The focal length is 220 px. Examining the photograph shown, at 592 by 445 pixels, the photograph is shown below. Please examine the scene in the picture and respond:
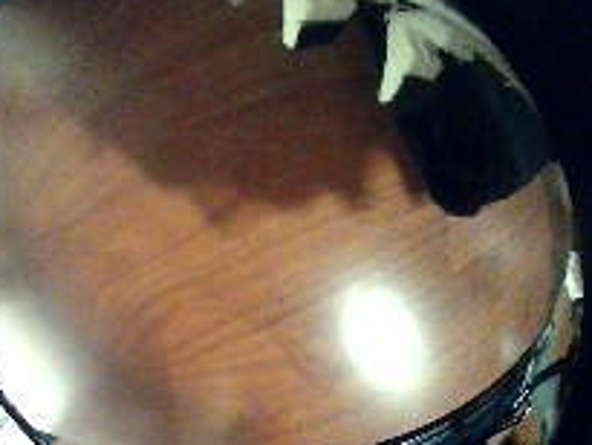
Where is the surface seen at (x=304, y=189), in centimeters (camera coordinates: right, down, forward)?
(0.4, -1.3, 9.0)

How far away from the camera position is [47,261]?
0.07m

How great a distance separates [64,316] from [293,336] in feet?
0.48

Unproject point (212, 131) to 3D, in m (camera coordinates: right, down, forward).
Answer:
(-0.030, -0.038, 0.083)

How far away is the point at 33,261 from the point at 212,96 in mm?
150

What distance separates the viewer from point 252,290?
0.09 m

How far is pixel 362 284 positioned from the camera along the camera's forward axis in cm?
9.6

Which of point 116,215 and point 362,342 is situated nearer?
point 116,215

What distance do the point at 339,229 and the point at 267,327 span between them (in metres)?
0.05

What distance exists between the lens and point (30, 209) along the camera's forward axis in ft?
0.22

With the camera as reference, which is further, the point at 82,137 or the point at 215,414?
the point at 215,414

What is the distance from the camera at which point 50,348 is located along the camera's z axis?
0.236 feet

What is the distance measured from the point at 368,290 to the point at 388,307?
15mm

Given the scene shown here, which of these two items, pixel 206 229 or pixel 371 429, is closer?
pixel 206 229

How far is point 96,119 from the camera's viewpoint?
7.4 cm

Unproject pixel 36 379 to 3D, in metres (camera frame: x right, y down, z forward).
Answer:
(-0.257, 0.152, 0.067)

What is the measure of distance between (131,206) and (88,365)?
5.04 inches

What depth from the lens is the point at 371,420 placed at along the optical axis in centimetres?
10.8

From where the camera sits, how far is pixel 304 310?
0.09m

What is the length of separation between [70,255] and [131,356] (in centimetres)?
7.4

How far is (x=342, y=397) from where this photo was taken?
10.3cm
